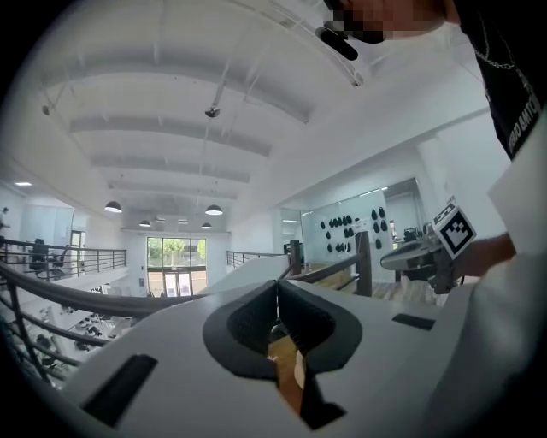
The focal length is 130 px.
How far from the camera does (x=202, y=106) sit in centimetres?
180.7

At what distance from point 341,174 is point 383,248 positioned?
2.282m

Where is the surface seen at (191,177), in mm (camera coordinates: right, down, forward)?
(-2841, -1394, 3888)

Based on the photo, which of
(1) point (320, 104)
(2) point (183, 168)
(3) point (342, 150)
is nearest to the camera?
(3) point (342, 150)

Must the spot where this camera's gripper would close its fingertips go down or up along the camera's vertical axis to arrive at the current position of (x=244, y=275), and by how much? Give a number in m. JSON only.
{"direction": "down", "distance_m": 0.853}

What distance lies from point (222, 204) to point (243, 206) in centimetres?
186.5

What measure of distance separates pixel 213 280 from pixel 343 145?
772.6 centimetres

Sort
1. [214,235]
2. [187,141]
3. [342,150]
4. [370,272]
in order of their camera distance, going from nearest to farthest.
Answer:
[370,272] → [342,150] → [187,141] → [214,235]

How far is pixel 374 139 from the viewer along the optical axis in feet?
4.103

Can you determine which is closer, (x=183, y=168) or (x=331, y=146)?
(x=331, y=146)

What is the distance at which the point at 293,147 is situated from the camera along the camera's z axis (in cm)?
259.5

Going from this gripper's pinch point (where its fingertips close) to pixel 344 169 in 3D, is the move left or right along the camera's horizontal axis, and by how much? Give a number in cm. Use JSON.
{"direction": "right", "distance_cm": 99.1}

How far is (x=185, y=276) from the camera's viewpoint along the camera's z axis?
19.777 ft

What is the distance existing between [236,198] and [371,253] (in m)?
5.346

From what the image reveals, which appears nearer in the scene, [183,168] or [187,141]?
[187,141]

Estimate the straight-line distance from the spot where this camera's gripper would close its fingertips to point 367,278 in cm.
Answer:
178.2

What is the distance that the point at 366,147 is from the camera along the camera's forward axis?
1.362 meters

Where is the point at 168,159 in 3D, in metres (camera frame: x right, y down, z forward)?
(-3.121, -1.728, 2.987)

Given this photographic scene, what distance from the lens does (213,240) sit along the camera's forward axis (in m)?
6.522

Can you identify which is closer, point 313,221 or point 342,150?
point 342,150

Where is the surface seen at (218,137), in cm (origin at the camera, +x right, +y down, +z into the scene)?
(-133.9, -192.4, 264.0)

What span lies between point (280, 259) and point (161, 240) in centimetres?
695.9

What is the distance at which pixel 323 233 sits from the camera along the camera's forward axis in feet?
13.088

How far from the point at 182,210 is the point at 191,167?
301.5 centimetres

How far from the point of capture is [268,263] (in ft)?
7.298

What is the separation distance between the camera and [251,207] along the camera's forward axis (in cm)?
425.3

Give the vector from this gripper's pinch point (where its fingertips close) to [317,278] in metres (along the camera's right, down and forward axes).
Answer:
(0.283, 0.358, 0.698)
